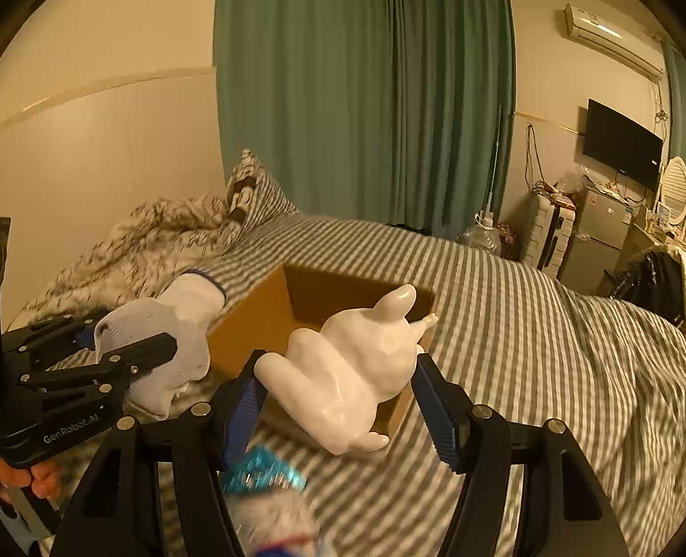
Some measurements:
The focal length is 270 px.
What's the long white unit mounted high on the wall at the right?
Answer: It's a wall-mounted air conditioner.
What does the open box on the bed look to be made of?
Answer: It looks like brown cardboard.
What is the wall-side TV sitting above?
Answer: The TV is above a small fridge.
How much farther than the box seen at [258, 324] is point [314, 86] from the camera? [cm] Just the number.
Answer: 70.2
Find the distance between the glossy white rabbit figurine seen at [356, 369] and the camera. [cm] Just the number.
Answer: 9.8
